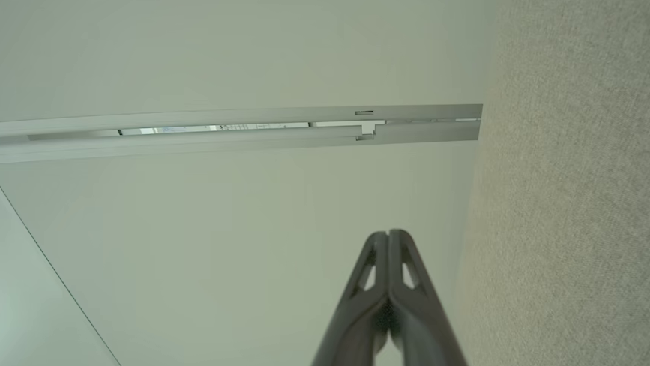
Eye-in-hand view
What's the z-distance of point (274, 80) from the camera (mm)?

695 millimeters

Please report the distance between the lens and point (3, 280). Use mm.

865 millimeters

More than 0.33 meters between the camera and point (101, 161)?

Yep

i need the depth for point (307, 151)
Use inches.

29.1 inches

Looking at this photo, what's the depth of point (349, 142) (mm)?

726 millimeters

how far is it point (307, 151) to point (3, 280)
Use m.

0.732 meters

